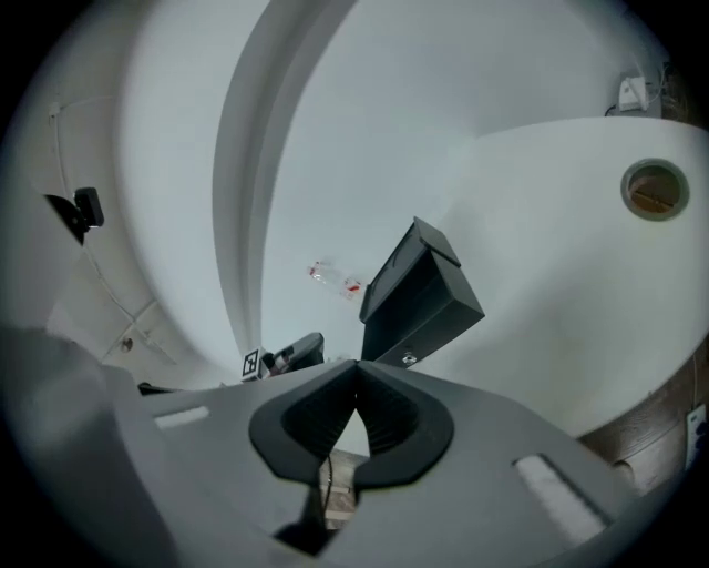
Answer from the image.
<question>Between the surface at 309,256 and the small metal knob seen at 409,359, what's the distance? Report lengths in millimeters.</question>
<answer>593 mm</answer>
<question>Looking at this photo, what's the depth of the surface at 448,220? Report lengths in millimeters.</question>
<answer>357 mm</answer>
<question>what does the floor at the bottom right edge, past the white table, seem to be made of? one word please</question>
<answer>wood</answer>
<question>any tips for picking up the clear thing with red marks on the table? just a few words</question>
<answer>grip it gently</answer>
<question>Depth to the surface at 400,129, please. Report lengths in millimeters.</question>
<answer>381 mm</answer>
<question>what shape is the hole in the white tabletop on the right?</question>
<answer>the hole is round.</answer>
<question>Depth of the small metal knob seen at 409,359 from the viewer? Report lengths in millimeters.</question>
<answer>238 mm</answer>
